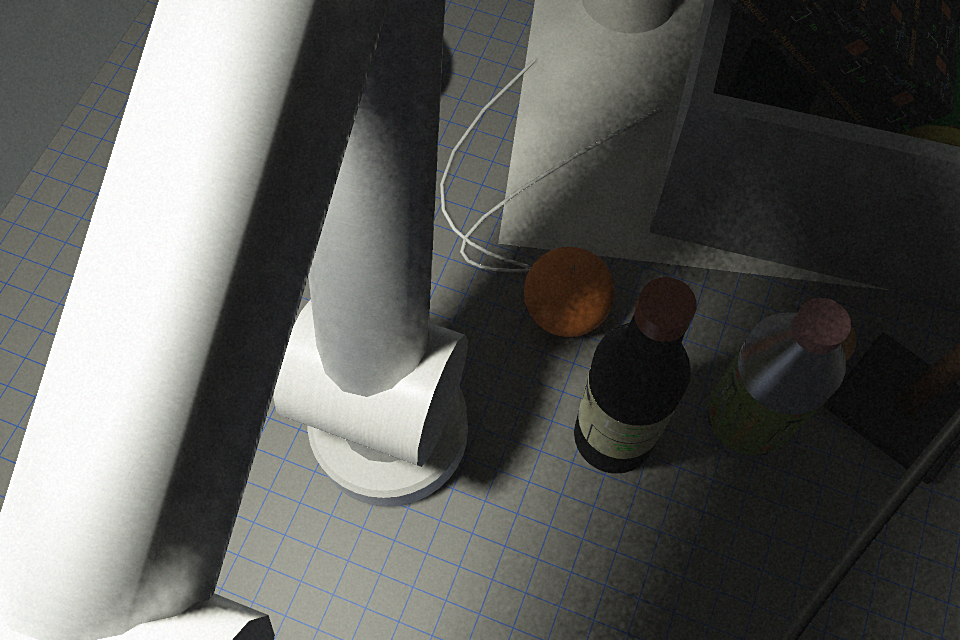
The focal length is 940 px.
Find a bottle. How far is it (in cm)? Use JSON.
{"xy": [636, 379], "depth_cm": 54.3}
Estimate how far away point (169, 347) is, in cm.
26.3
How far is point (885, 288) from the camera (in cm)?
74.7
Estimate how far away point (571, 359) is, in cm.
72.6
